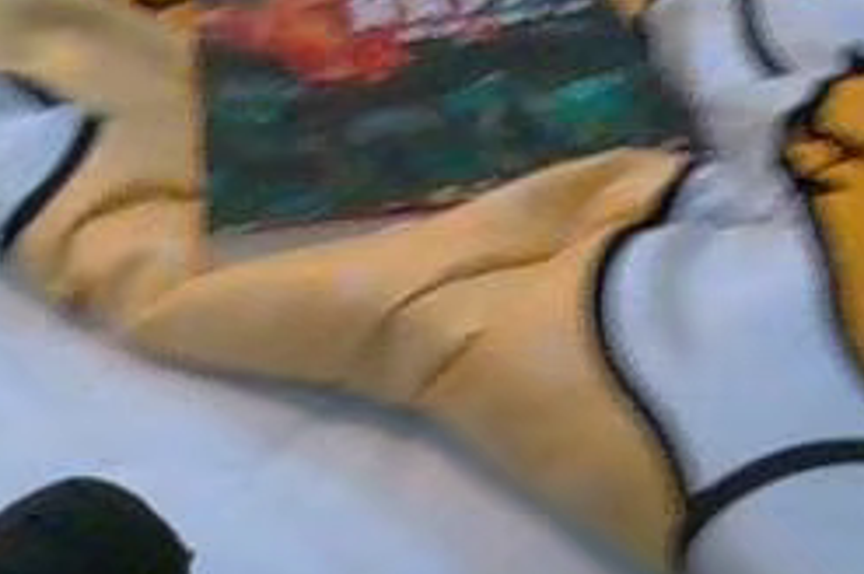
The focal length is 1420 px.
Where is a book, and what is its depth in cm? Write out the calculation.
Location: (421, 68)
Opposite edges: (200, 106), (623, 24)
Apparent size = √((623 - 200)² + (106 - 24)²) = 431 px
Real size ≈ 13.5 cm
Depth = focal length · real size / apparent size = 1420 · 13.5 / 431 = 44.5 cm
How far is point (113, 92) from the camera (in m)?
0.41
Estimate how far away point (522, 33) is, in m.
0.45
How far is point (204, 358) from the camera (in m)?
0.36
